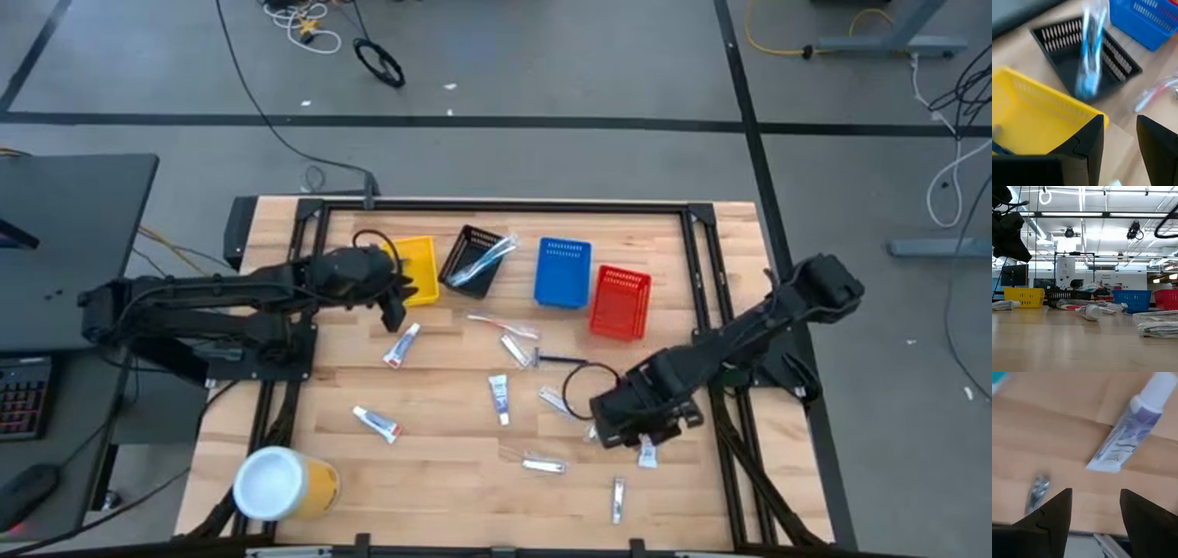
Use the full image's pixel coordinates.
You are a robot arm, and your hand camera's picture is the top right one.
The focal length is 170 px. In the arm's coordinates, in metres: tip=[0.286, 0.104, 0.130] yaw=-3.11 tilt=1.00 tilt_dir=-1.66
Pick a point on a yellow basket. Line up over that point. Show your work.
Yellow basket: at (1002, 113)
Going straight down, the gripper lands at: (1095, 170)
Error right in the image ≈ -0.132 m
Error up in the image ≈ 0.064 m
Image right, in the arm's axes = (cos(yaw), sin(yaw)) = (cos(-3.11), sin(-3.11)) = (-1.000, -0.032)
Image up, in the arm's axes = (-sin(yaw), cos(yaw)) = (0.032, -1.000)
Move = error right × image right + error up × image up = -0.132 × (-1.000, -0.032) + 0.064 × (0.032, -1.000) = (0.134, -0.060) m
Goal = tip + move = (0.286, 0.104) + (0.134, -0.060) = (0.420, 0.044) m
Length of the move = √(0.134² + (-0.060)²) = 0.147 m
Lined up already (within 0.02 m)? 0.147 ≥ 0.02, so no
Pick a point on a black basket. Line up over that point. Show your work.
Black basket: at (1064, 69)
Going straight down, the gripper lands at: (1095, 170)
Error right in the image ≈ -0.061 m
Error up in the image ≈ 0.158 m
Image right, in the arm's axes = (cos(yaw), sin(yaw)) = (cos(-3.11), sin(-3.11)) = (-1.000, -0.032)
Image up, in the arm's axes = (-sin(yaw), cos(yaw)) = (0.032, -1.000)
Move = error right × image right + error up × image up = -0.061 × (-1.000, -0.032) + 0.158 × (0.032, -1.000) = (0.066, -0.156) m
Goal = tip + move = (0.286, 0.104) + (0.066, -0.156) = (0.352, -0.052) m
Length of the move = √(0.066² + (-0.156)²) = 0.169 m
Lined up already (within 0.02 m)? 0.169 ≥ 0.02, so no
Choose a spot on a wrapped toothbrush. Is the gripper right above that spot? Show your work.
Wrapped toothbrush: at (1091, 47)
Going straight down, the gripper lands at: (1095, 170)
Error right in the image ≈ -0.019 m
Error up in the image ≈ 0.171 m
Image right, in the arm's axes = (cos(yaw), sin(yaw)) = (cos(-3.11), sin(-3.11)) = (-1.000, -0.032)
Image up, in the arm's axes = (-sin(yaw), cos(yaw)) = (0.032, -1.000)
Move = error right × image right + error up × image up = -0.019 × (-1.000, -0.032) + 0.171 × (0.032, -1.000) = (0.024, -0.170) m
Goal = tip + move = (0.286, 0.104) + (0.024, -0.170) = (0.310, -0.066) m
Length of the move = √(0.024² + (-0.170)²) = 0.172 m
Lined up (within 0.02 m)? 0.172 ≥ 0.02, so no
